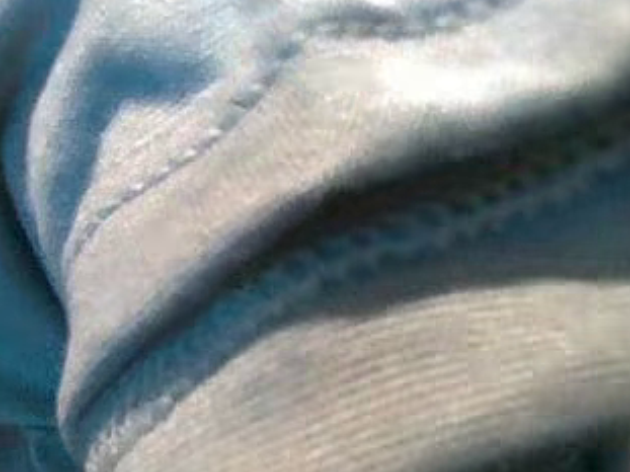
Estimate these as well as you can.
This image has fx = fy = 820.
From the lens, point (27, 335) is about 3 inches away.
The scene depth at point (290, 189) is 2 inches.
Point (177, 315) lies at roughly 2 inches from the camera.
The camera sees point (21, 238) at a depth of 3 inches.
The depth of point (21, 25) is 3 inches.
